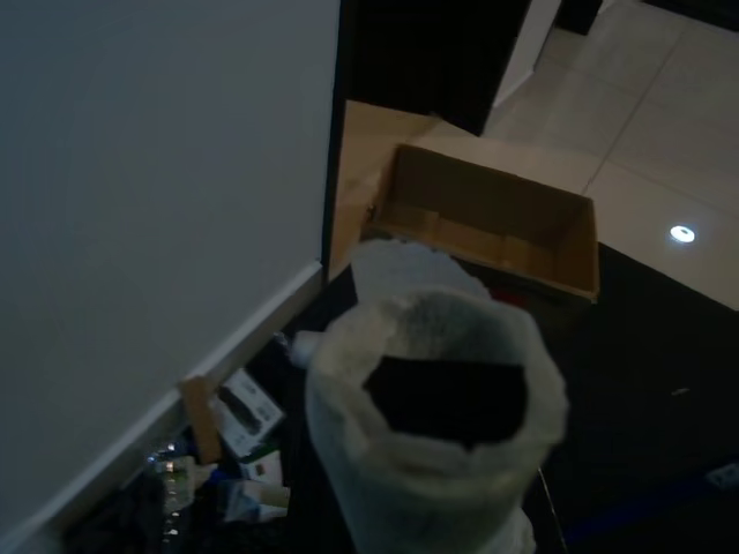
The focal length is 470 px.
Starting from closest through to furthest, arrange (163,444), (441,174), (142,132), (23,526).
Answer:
(142,132) → (23,526) → (163,444) → (441,174)

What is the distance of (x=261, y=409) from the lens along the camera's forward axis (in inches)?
30.27

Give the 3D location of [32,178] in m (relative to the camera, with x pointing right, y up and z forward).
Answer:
(-0.250, 0.069, 0.342)

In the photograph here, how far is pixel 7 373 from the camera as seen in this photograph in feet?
1.38

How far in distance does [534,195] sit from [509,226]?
0.11 metres

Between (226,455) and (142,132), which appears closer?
(142,132)

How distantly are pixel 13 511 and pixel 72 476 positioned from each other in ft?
0.22

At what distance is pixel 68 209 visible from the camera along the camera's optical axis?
38.2cm

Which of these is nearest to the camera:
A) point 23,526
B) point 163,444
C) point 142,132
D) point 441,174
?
point 142,132

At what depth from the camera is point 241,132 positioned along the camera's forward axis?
510 mm

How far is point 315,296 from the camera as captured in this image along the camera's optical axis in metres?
0.96

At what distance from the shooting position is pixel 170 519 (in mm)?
619

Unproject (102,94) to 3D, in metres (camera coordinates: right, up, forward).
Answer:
(-0.203, 0.134, 0.349)

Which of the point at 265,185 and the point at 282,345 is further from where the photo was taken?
the point at 282,345

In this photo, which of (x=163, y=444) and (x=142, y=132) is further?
(x=163, y=444)

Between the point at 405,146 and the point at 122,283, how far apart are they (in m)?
0.73

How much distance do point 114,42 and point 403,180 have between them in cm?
85.6

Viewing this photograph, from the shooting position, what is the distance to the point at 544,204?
103.9cm

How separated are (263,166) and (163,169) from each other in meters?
0.15

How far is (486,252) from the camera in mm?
1115

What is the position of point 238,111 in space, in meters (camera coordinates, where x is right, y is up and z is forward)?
(-0.140, 0.168, 0.485)

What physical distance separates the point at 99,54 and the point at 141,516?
54.3cm

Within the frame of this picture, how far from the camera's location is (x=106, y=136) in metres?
0.37
